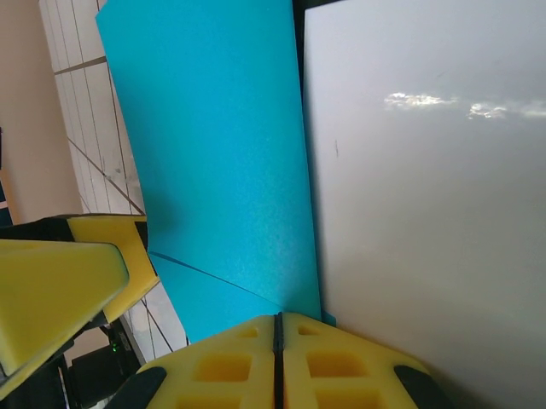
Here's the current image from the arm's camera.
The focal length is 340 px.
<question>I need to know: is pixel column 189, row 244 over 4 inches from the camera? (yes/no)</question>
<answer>yes</answer>
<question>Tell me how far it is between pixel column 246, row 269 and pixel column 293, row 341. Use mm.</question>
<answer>About 41 millimeters apart.</answer>
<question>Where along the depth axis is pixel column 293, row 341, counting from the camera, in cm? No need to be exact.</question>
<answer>Close to 7 centimeters.</answer>
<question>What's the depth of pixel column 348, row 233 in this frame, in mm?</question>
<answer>Approximately 76 millimeters.</answer>
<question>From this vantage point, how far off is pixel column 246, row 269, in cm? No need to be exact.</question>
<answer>Around 11 centimeters.</answer>
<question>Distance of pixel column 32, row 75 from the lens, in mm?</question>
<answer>I'd say 545 millimeters.</answer>
